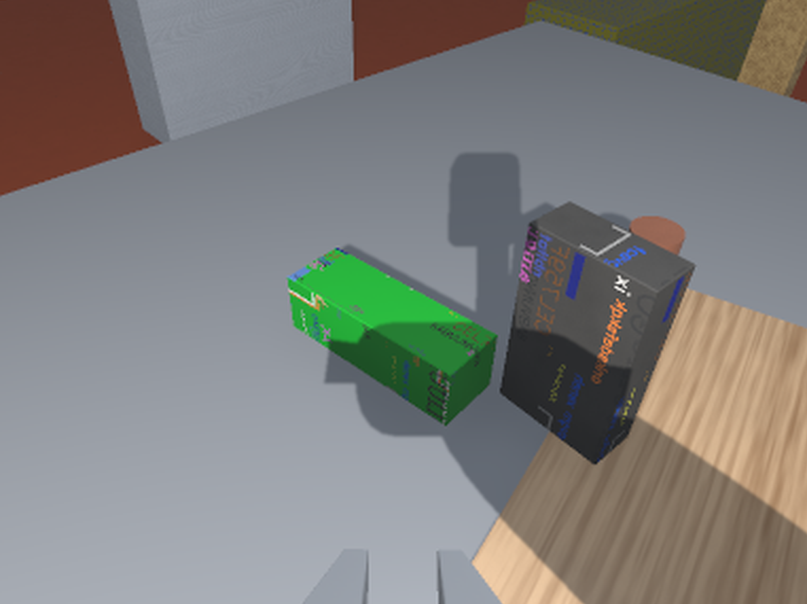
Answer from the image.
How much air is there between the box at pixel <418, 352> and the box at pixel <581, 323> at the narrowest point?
Around 0.011 metres
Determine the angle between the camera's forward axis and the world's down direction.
Around 50°
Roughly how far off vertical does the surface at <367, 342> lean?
Around 0°
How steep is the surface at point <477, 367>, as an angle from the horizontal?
Around 89°
